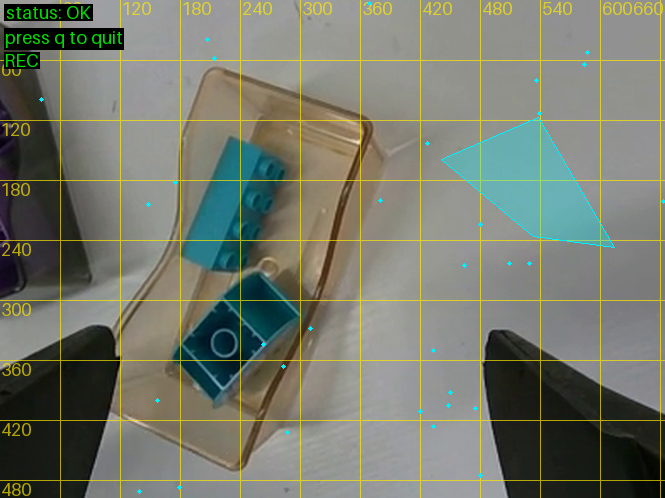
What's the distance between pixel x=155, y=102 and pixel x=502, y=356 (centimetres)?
28.6 centimetres
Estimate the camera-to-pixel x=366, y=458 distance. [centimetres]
33.4 centimetres
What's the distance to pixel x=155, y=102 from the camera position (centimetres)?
36.8 centimetres
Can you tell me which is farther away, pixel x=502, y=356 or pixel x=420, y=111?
pixel x=420, y=111
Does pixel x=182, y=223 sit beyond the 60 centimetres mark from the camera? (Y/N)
N
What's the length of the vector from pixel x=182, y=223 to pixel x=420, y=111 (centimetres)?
13.0 centimetres
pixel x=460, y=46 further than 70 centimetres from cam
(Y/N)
N
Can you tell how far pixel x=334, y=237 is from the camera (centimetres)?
28.5 centimetres
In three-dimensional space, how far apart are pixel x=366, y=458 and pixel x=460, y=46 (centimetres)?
21.0 centimetres
